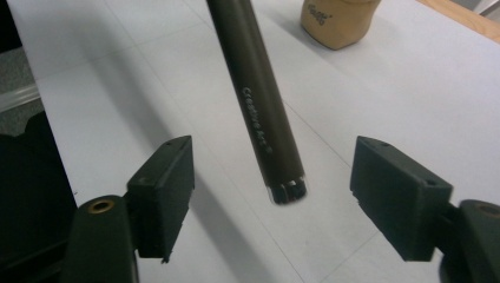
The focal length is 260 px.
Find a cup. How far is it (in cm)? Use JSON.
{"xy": [339, 20], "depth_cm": 27.8}
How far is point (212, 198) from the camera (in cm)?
20.2
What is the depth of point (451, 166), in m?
0.226
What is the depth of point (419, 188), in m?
0.068
